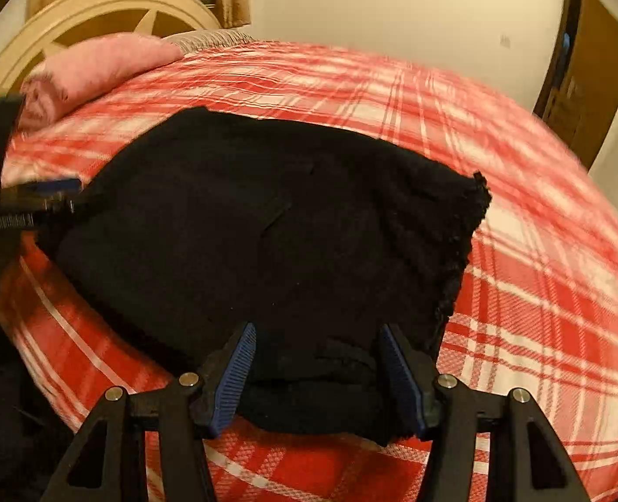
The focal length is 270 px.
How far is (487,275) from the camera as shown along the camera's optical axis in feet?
0.512

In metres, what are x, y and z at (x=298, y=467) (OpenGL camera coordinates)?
(-0.005, -0.096, -0.092)

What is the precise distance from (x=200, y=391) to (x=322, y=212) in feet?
0.397

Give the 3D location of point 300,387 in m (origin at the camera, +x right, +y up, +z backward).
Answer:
(-0.004, -0.056, -0.101)

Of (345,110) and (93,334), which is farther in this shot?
(345,110)

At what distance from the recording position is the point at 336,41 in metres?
1.563

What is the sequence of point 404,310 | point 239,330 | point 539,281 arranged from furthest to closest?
point 539,281, point 404,310, point 239,330

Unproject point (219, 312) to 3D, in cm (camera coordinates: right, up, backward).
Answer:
(-4.3, -3.0, -12.4)

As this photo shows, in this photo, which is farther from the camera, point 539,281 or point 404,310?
point 539,281

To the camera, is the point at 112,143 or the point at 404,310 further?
the point at 112,143

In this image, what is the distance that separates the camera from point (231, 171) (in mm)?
182

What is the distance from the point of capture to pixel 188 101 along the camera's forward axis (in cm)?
36.0

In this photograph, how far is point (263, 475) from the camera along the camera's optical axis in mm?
88

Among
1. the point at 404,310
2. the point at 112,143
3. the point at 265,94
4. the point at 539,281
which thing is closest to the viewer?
the point at 404,310

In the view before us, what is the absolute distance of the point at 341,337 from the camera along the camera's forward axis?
0.117 meters

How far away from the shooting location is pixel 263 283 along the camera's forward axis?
135 millimetres

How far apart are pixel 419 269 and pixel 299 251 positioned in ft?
0.218

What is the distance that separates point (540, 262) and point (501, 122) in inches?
17.22

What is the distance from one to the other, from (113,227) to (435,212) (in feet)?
0.688

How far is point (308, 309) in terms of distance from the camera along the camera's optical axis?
0.127 meters

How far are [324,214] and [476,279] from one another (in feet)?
0.359

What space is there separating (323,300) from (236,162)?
4.84 inches

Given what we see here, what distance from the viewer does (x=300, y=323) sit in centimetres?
12.2
